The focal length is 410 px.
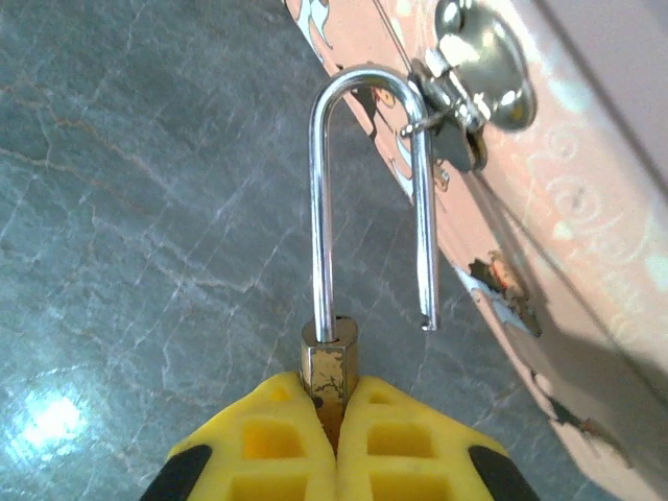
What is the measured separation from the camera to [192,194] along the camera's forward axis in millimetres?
131

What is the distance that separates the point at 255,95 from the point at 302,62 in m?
0.020

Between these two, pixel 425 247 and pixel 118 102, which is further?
pixel 118 102

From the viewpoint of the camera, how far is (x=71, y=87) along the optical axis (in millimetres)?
132

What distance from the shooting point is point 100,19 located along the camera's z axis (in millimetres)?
135

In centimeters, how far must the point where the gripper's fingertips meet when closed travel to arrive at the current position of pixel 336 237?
5.5

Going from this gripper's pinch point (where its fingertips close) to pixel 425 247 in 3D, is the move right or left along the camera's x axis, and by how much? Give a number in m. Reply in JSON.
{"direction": "right", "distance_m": 0.017}

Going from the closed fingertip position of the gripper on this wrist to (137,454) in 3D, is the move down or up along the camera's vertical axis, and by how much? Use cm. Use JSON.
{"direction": "down", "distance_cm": 2.7}

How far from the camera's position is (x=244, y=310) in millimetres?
128

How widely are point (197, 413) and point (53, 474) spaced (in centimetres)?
4.4

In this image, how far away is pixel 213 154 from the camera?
0.133m

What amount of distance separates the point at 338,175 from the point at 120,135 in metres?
0.072

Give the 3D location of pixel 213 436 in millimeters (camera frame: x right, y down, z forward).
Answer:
(-21, 31, 67)

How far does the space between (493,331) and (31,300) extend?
5.72 inches

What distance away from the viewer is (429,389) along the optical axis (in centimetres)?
13.0

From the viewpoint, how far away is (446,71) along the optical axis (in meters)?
0.070

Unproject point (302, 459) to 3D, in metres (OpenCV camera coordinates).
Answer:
(-0.005, 0.032, 0.061)

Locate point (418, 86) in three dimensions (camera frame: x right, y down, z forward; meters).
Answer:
(0.016, -0.032, 0.080)

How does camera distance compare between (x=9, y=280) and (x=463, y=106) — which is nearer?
(x=463, y=106)

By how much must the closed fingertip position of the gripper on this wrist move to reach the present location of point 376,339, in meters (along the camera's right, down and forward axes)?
(0.012, -0.006, 0.037)

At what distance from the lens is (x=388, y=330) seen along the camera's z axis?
5.15 inches

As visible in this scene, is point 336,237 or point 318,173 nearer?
point 318,173

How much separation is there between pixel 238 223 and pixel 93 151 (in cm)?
5.2

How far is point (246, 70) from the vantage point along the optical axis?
13.7 centimetres

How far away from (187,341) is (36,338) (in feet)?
0.149
